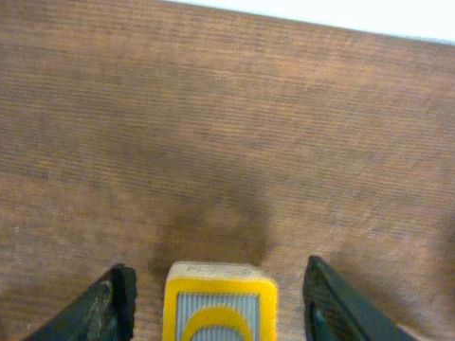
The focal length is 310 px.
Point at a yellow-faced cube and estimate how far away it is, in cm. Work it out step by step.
Position in the image: (220, 295)
Endpoints: (165, 301), (276, 301)
Apparent size = 276 - 165 = 111 px
True size ~ 3.0 cm
Depth = focal length * true size / apparent size = 310 * 3.0 / 111 = 8.4 cm
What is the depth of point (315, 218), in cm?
11.8
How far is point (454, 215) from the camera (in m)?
0.122
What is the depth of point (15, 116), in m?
0.119
